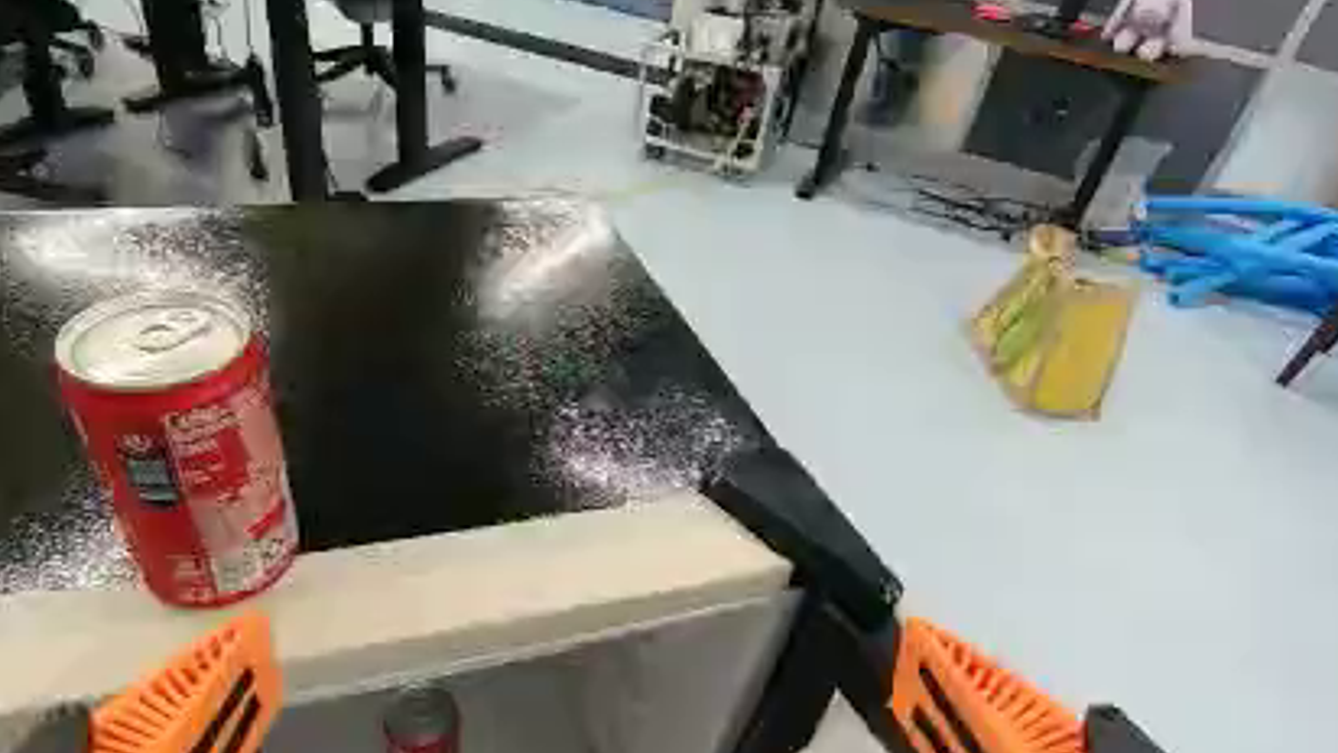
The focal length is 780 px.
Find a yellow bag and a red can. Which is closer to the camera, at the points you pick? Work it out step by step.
Yellow bag: pixel (1050, 335), depth ≈ 190.5 cm
Red can: pixel (160, 371), depth ≈ 23.4 cm
Compare the depths: 23.4 < 190.5
Closer to the camera: red can
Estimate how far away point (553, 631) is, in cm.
31.3
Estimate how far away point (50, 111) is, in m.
2.454
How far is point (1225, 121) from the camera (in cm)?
270.8
